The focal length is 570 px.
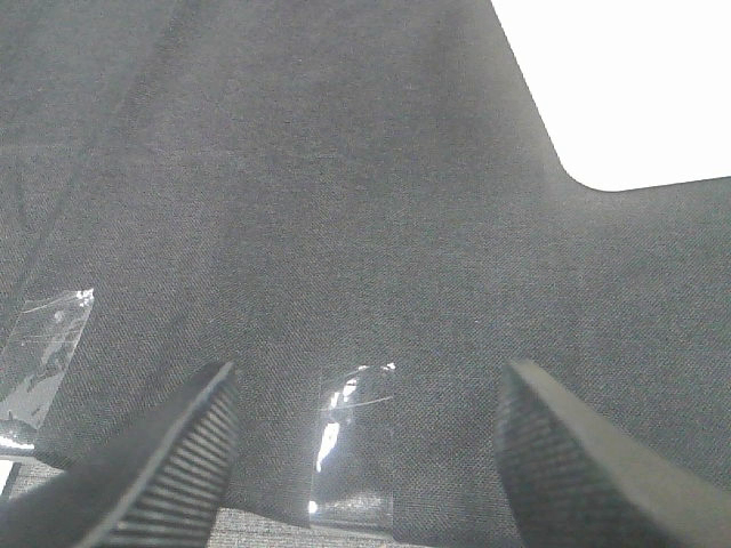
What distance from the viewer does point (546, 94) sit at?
0.490 meters

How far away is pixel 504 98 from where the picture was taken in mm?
491

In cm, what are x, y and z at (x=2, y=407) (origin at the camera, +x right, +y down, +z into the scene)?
(-22.7, 9.6, 36.1)

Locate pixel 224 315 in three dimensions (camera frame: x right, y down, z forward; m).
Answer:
(-0.096, 0.042, 0.388)

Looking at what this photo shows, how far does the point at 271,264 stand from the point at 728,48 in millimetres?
441

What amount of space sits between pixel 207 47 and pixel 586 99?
1.153 ft

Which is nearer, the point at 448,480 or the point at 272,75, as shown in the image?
the point at 448,480

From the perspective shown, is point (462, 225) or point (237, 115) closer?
point (462, 225)

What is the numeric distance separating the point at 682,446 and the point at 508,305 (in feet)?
0.408

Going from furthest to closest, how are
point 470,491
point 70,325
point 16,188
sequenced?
point 16,188 > point 70,325 > point 470,491

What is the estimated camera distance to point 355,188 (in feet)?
1.456

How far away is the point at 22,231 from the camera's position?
0.439 m

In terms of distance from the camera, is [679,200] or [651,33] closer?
[679,200]

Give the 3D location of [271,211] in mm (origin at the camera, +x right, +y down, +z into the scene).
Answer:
(-72, -33, 436)

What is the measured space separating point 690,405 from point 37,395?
15.64 inches

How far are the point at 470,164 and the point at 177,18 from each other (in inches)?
13.56

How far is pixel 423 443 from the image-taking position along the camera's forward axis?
13.12 inches

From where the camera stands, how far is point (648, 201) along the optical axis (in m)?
0.421

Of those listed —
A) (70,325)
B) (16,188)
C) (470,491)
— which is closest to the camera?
(470,491)

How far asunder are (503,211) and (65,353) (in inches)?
12.48

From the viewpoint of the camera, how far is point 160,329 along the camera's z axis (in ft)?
1.262

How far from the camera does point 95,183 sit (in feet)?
1.516

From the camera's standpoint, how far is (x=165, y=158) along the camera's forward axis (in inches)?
18.66
